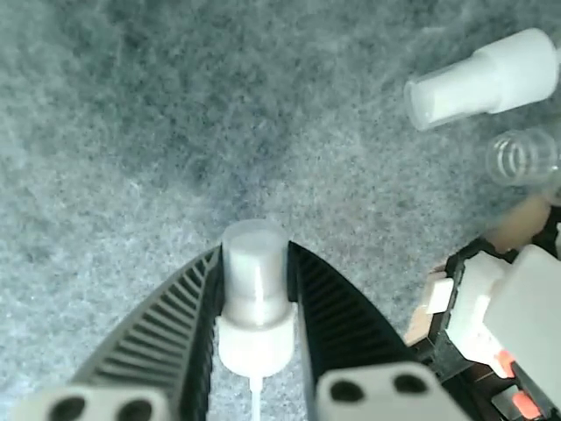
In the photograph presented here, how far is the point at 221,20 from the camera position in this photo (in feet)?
0.422

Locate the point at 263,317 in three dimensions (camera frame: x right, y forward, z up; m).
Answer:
(-0.004, 0.121, -0.031)

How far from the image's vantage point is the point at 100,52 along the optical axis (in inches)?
4.91

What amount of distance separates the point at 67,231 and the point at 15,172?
27 millimetres

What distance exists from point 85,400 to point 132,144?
0.296 ft

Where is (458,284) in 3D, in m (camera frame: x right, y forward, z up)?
(0.086, 0.190, -0.032)

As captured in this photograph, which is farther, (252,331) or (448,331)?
(448,331)

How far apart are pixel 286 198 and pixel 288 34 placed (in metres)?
0.061

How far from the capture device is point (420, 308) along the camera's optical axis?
211 mm

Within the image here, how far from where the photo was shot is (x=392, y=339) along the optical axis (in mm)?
91

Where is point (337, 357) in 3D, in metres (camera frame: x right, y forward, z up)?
(0.013, 0.087, -0.031)

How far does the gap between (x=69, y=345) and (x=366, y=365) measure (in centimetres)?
14.1

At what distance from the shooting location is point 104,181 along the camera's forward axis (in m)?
0.143

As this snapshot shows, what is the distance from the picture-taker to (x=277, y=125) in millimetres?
149

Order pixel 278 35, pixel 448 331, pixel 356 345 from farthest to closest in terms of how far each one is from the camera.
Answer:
pixel 448 331, pixel 278 35, pixel 356 345

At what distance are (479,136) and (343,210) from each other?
6.5cm

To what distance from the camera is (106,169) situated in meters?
0.141

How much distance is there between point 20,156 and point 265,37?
0.298 ft

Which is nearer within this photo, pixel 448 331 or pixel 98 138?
pixel 98 138

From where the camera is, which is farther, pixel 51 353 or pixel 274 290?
pixel 51 353

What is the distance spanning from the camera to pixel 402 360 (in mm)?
85

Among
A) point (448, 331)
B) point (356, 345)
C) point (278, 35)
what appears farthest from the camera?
point (448, 331)

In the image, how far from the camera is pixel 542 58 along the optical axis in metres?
0.131
